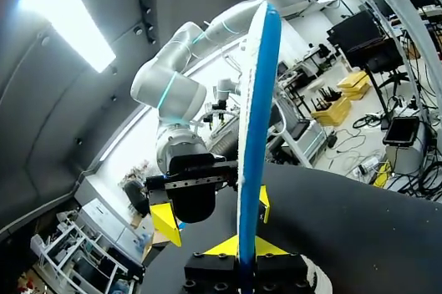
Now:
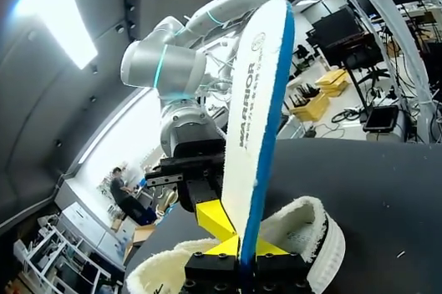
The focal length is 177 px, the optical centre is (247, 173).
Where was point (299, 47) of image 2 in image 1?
[320, 46]
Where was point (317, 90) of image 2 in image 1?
[339, 94]
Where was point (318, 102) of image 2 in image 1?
[340, 106]
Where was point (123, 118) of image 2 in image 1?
[144, 117]
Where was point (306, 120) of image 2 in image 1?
[327, 125]
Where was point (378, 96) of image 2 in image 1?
[399, 105]
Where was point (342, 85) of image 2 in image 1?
[364, 88]
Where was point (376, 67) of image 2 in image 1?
[397, 70]
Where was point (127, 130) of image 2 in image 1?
[149, 129]
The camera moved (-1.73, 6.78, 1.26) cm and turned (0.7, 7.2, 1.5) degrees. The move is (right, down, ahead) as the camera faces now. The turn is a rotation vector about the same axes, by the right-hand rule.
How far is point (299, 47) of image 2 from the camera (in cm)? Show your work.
Same point in image 1: (320, 46)
Lens distortion: too large to triangulate
Estimated depth: about 486.4 cm
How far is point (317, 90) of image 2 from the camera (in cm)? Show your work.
Same point in image 1: (339, 94)
Lens distortion: too large to triangulate
Estimated depth: about 203.1 cm
